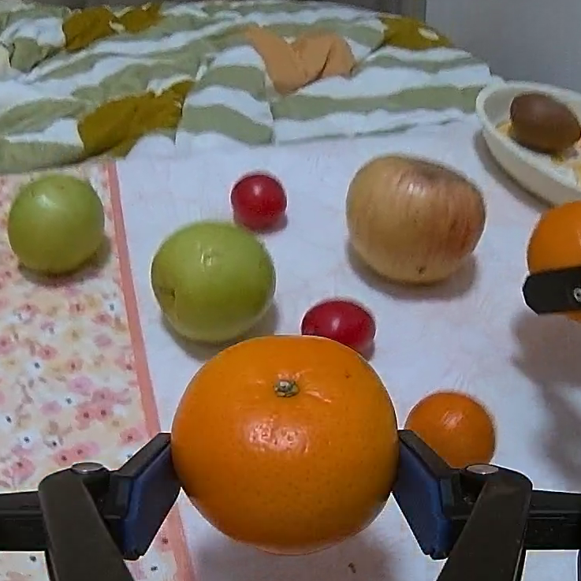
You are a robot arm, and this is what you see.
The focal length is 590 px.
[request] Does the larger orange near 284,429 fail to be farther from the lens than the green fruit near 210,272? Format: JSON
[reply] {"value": "yes"}
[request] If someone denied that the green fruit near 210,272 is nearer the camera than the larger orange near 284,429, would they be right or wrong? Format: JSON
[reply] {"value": "right"}
